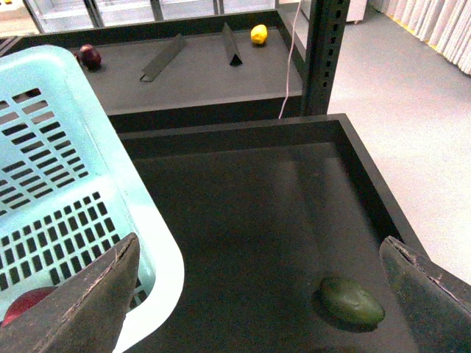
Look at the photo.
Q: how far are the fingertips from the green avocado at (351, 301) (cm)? About 40.2 centimeters
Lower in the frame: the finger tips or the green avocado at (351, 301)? The green avocado at (351, 301)
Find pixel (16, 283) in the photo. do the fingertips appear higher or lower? Higher
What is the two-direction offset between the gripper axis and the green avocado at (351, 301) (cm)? 16.3 centimeters right, 30.2 centimeters down
